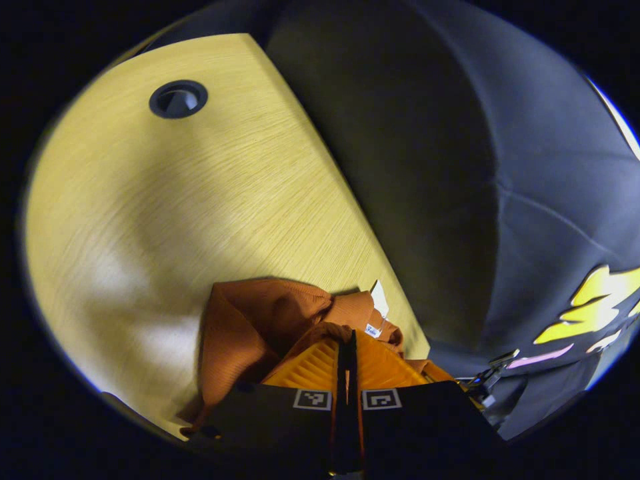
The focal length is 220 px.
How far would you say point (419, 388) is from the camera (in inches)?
2.16

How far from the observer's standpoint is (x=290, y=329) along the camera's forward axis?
162mm

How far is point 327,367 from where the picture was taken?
3.47 inches

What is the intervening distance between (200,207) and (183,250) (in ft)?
0.12

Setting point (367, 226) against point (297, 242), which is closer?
point (297, 242)

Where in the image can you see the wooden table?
[160, 201]

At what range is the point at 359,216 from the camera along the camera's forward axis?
287 millimetres

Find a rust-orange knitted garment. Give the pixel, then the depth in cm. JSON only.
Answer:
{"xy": [246, 327], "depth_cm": 12.5}

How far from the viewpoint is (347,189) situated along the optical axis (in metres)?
0.27

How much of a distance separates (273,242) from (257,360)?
107mm

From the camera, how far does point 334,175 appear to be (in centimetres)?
25.0

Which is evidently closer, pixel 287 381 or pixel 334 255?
pixel 287 381

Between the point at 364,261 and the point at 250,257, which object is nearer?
the point at 250,257

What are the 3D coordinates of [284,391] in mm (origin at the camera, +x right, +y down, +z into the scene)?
(-17, 64, 61)

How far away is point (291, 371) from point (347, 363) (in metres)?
0.03

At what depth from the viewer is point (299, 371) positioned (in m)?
0.08

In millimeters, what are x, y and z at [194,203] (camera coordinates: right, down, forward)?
(-88, -29, 128)

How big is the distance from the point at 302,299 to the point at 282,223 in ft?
0.25

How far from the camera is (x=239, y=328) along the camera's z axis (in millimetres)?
123
